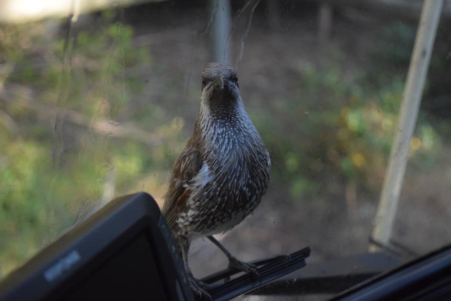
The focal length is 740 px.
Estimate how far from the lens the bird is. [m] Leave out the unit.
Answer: 0.639
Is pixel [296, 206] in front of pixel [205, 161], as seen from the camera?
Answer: No
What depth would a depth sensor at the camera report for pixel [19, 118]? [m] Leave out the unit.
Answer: 0.895
